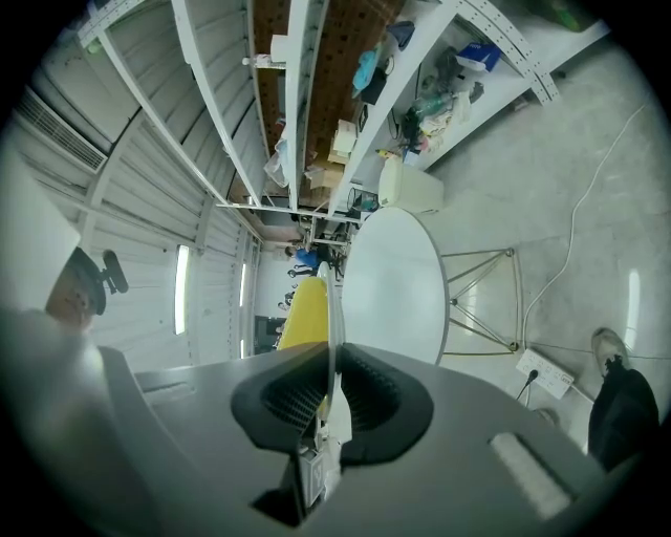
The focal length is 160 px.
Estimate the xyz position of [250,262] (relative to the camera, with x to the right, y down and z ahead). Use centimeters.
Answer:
(-280.1, -12.9, 467.5)

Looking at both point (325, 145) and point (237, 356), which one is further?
point (237, 356)

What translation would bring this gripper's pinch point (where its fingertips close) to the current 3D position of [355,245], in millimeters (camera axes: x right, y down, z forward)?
(69, -125, 435)

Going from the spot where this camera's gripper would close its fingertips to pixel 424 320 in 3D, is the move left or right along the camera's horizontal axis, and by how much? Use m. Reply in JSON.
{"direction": "right", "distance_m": 0.135}

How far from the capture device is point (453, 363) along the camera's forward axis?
67.5 cm

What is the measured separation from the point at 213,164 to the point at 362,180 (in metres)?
1.675

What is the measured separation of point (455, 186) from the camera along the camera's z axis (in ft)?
2.497

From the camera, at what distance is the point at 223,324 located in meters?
3.447

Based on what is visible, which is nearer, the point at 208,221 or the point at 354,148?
the point at 354,148

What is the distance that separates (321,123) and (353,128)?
590mm

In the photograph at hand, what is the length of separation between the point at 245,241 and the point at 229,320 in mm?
2281

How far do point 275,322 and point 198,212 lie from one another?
4.221m

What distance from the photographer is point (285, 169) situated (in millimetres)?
1120

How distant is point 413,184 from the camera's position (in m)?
0.794

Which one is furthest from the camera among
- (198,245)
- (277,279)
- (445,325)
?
(277,279)

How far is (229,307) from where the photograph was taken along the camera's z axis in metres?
3.750

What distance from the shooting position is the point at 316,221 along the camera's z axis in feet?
9.233

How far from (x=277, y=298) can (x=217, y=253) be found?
265.0 cm

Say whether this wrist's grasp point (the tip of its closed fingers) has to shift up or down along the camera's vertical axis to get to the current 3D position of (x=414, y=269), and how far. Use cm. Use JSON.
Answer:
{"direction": "up", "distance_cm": 4.9}

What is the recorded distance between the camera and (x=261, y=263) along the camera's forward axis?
5.267 metres

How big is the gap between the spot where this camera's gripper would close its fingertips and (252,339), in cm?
623.6

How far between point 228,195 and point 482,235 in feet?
7.509

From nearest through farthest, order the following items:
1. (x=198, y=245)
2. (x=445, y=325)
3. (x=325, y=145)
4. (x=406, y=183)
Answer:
1. (x=445, y=325)
2. (x=406, y=183)
3. (x=325, y=145)
4. (x=198, y=245)

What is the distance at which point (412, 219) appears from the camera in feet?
0.827

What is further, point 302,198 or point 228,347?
point 228,347

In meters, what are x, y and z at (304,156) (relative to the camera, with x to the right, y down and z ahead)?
(-0.362, -1.191, 1.498)

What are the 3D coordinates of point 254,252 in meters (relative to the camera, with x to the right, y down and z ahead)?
(-2.892, -0.502, 5.094)
